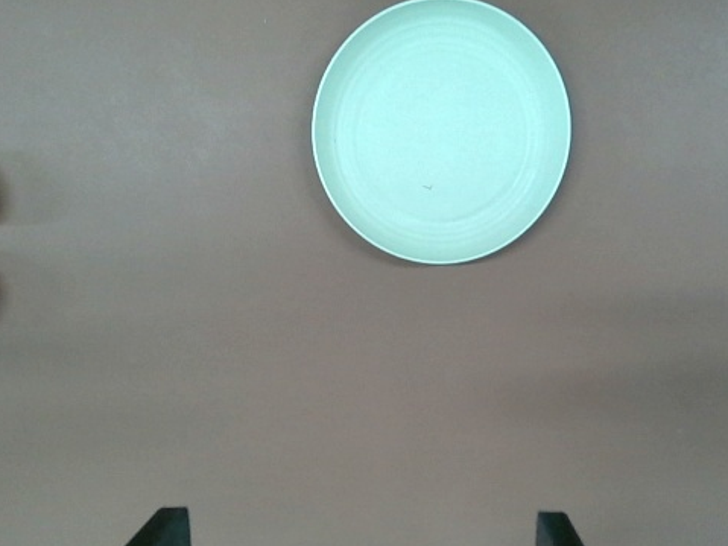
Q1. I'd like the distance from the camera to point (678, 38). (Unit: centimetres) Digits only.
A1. 51.1

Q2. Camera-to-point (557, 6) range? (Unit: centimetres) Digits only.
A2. 51.9

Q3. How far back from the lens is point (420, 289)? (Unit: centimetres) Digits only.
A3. 56.6

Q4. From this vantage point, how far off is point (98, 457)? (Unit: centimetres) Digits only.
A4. 62.4

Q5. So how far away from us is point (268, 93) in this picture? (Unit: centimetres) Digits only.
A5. 55.5

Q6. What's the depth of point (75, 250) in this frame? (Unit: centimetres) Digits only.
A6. 59.5

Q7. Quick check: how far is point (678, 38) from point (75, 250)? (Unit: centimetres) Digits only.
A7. 59.5

